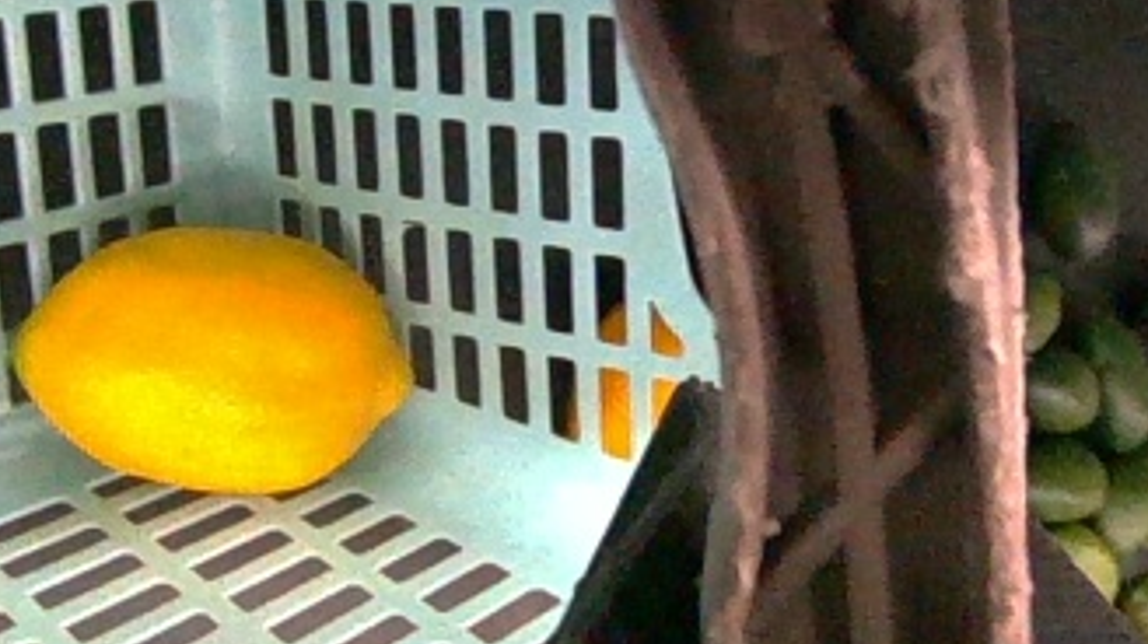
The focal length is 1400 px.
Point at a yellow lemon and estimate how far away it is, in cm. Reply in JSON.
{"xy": [218, 362], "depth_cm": 31.0}
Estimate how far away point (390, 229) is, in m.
0.34
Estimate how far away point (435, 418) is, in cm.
34.5
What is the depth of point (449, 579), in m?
0.31
